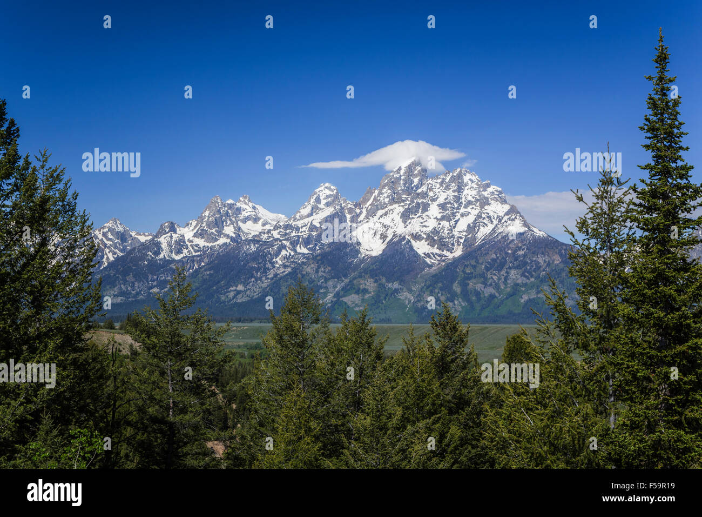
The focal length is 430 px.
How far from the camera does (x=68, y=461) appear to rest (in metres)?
16.4

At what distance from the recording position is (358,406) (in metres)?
29.7

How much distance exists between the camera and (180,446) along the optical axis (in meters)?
31.2

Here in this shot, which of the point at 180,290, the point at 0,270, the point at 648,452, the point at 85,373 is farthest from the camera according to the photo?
the point at 180,290

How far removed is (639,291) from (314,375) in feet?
72.1

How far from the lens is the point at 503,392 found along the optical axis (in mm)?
34250

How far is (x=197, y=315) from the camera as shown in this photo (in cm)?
3222

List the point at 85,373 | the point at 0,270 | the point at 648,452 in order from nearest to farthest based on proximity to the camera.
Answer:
the point at 648,452 → the point at 0,270 → the point at 85,373

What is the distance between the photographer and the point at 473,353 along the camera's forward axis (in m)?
37.1

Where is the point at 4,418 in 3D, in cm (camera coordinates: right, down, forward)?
(-1588, 734, 1967)

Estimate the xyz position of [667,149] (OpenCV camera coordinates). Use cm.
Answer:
(1349, -463, 1828)

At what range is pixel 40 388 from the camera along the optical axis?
22438 mm

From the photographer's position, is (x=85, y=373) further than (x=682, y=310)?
Yes

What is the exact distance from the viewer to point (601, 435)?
1850 cm

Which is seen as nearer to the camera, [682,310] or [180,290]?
[682,310]

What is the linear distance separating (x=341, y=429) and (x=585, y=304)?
17.7 metres

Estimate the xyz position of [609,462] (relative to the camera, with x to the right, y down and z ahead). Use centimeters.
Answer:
(1113, 878, 1848)

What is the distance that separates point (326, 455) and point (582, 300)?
18740 mm

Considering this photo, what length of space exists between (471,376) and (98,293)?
1082 inches

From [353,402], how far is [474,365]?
44.3 ft

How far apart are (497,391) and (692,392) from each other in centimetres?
1948

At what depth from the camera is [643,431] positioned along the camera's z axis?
17.6m

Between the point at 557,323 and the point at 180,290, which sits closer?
the point at 557,323
